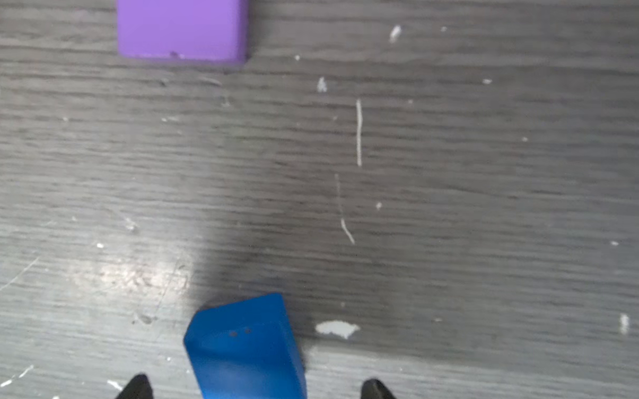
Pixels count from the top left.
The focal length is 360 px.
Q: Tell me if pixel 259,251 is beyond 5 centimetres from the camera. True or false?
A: True.
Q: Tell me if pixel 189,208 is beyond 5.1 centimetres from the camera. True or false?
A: True.
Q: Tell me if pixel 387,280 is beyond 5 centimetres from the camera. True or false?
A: True.
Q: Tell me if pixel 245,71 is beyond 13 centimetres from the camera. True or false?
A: False.
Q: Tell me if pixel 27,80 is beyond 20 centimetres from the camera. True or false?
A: False.
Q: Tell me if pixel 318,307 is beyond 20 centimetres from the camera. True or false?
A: False.
